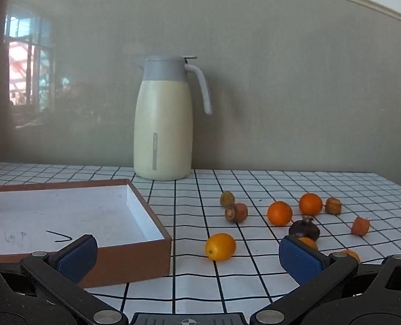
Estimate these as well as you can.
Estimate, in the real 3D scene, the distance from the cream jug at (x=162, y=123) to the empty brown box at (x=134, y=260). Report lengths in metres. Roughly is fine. 0.37 metres
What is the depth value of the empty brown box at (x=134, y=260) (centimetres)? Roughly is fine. 26 centimetres
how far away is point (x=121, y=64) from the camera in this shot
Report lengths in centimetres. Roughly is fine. 69 centimetres
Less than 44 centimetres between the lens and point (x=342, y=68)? Nope
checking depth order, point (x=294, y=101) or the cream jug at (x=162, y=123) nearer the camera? The cream jug at (x=162, y=123)
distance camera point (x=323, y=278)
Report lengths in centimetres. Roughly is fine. 8 centimetres
